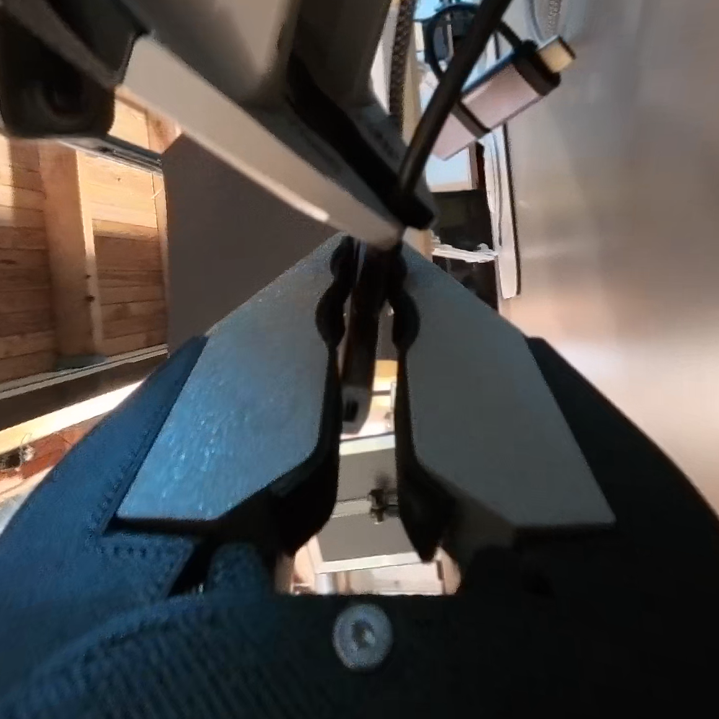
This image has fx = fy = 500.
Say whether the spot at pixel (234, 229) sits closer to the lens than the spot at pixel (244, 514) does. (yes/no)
no
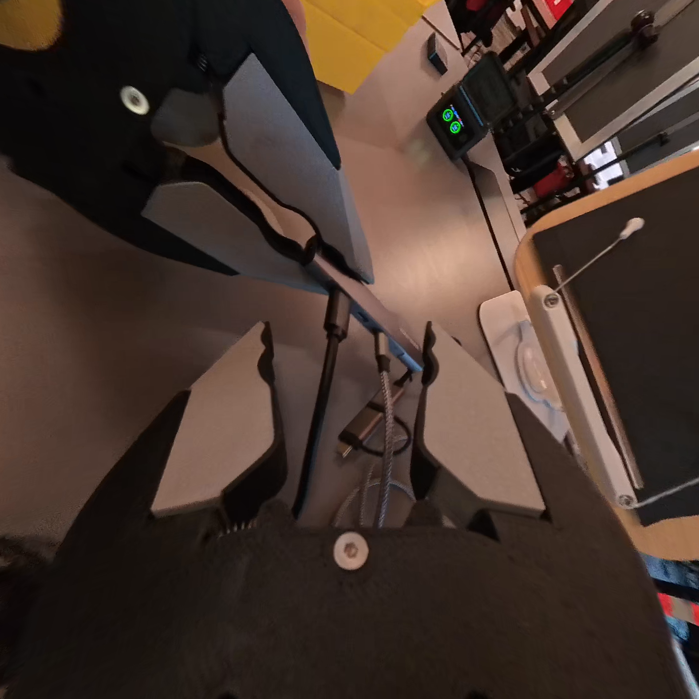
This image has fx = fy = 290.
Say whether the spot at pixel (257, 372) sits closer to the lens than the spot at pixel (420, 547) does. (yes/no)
no
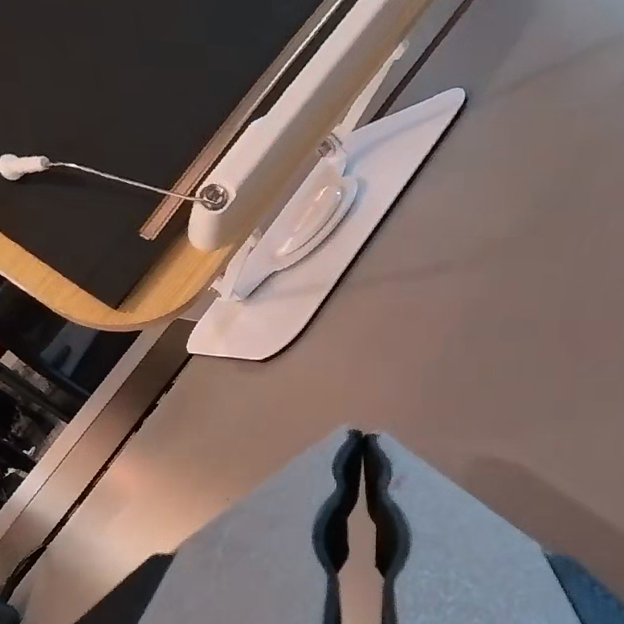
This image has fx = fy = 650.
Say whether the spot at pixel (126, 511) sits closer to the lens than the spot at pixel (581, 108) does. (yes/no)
no
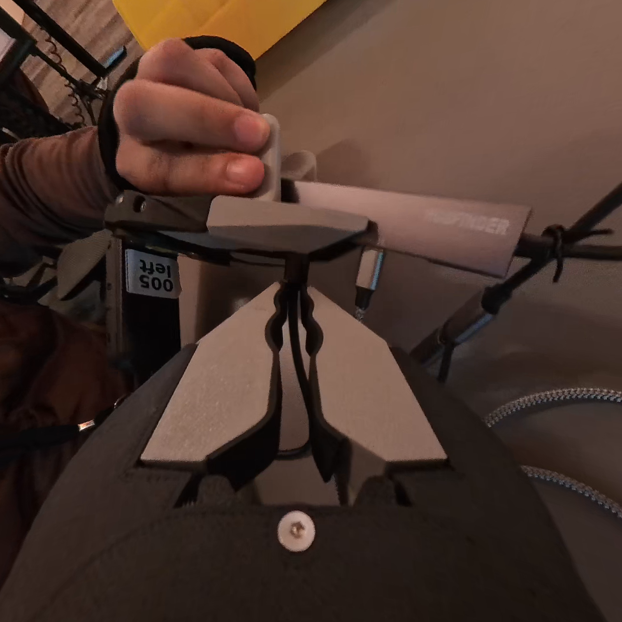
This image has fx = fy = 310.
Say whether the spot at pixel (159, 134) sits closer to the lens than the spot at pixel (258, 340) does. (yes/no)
no
